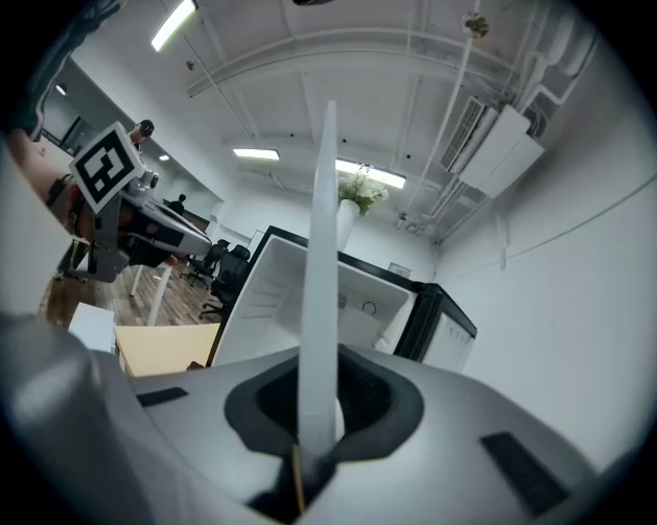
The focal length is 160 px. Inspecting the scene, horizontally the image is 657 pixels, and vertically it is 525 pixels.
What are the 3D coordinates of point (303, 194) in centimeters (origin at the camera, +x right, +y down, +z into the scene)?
(-61.8, -167.0, 369.0)

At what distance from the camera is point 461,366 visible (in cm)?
35.8

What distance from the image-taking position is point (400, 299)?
0.318 meters

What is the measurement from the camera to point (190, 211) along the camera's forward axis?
3439 millimetres

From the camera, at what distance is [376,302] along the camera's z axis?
0.491 m

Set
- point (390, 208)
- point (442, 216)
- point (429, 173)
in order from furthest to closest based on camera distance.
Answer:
point (390, 208) > point (442, 216) > point (429, 173)

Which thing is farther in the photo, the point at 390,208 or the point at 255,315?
the point at 390,208

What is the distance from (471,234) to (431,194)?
0.895 m

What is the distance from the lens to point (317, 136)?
89.94 inches

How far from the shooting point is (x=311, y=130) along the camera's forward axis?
7.161ft

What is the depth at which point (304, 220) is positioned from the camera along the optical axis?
350.2cm

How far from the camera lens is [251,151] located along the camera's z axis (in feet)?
8.115

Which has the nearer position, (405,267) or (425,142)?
(425,142)

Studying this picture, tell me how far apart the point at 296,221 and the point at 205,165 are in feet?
8.676

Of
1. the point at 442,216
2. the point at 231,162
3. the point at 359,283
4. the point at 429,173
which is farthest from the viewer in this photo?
the point at 231,162

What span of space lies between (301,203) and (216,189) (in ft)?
7.550

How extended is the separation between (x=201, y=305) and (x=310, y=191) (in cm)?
317.7

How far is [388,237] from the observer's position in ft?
10.542

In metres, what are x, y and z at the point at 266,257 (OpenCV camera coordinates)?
(-0.163, -0.014, 0.403)

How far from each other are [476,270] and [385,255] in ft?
5.721

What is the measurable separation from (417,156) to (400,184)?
64.3 centimetres

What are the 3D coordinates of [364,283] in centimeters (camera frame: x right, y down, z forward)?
(8.9, 5.2, 38.6)

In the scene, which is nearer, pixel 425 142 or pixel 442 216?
pixel 425 142
